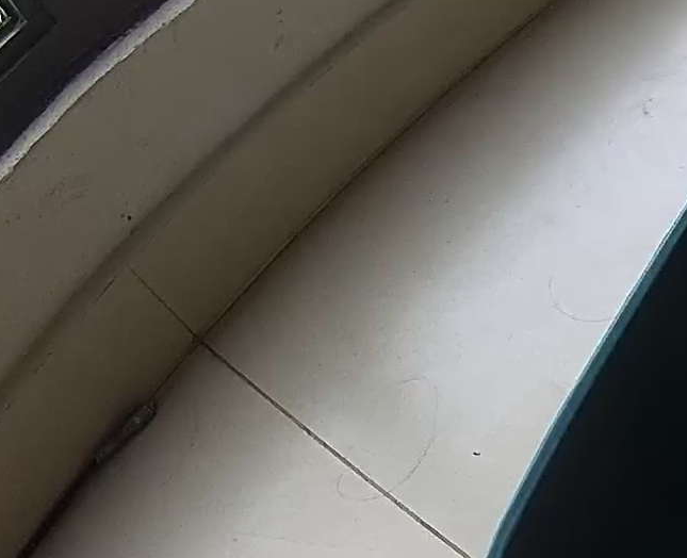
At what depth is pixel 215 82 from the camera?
1.835 feet

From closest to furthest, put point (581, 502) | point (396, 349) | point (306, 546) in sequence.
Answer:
point (581, 502) → point (306, 546) → point (396, 349)

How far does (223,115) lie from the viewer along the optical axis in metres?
0.57

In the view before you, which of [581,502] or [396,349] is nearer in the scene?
[581,502]

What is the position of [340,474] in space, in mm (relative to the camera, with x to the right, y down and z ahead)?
(-3, 120, 485)

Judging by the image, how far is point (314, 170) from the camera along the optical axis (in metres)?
0.64

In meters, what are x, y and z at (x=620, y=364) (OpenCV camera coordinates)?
(0.049, 0.015, 0.134)

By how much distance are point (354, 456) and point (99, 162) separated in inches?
10.37

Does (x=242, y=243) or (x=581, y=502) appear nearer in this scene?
(x=581, y=502)

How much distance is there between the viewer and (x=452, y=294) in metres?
0.54

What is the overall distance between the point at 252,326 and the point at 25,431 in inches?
7.49

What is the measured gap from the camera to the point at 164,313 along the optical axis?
59.6 centimetres

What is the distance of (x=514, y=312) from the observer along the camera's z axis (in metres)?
0.51

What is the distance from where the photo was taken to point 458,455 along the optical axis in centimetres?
45.9

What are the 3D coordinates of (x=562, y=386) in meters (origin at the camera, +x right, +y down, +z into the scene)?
(0.130, 0.063, 0.458)

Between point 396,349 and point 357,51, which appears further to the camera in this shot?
point 357,51

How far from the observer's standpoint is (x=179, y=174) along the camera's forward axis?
56.7 cm

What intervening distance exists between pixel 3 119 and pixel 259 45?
0.620 feet

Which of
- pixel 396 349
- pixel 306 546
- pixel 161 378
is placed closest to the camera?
pixel 306 546

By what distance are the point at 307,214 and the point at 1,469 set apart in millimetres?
308

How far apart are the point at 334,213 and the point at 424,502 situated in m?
0.27

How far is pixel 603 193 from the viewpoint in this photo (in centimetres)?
53.9

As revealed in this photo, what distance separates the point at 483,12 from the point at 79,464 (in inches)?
19.74
